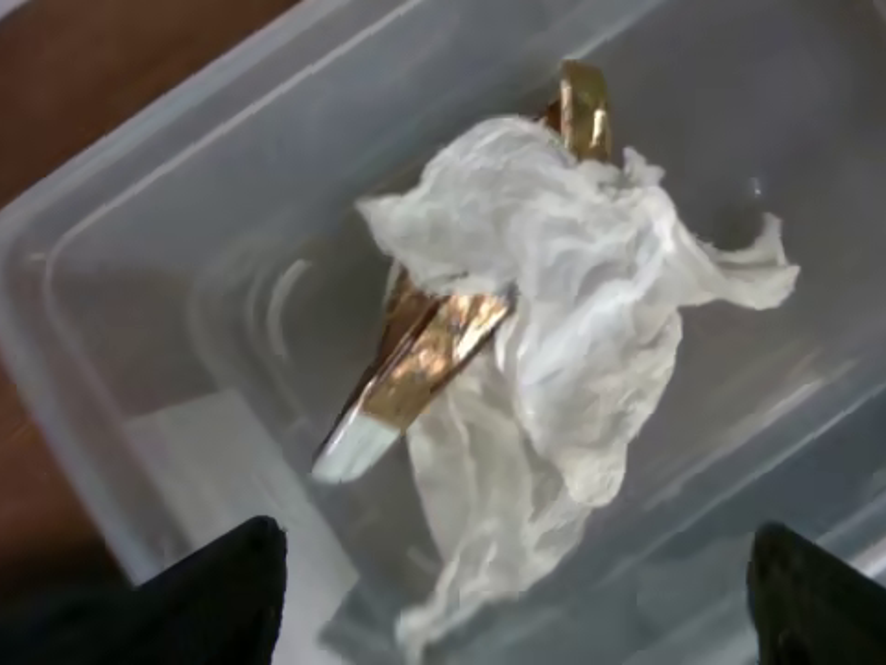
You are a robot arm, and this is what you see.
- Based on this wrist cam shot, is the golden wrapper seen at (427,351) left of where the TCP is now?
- yes
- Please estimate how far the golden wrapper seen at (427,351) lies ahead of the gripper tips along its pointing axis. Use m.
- 0.109m
